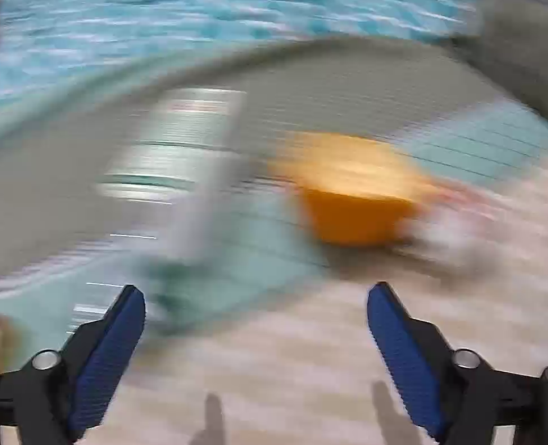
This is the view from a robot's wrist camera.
Checking: how far is the spot at pixel (226,91) from my camera right now? (in centimetres)
Answer: 36.1 centimeters.
Is the spot at pixel (24,289) more in the foreground than the spot at pixel (174,371)? (Y/N)
Answer: N.
depth of the spot at pixel (543,331)
(in centimetres)
Answer: 16.7 centimeters.
Is it the case that the spot at pixel (106,99) is closer to the camera than the spot at pixel (329,155)? (Y/N)
Answer: N.
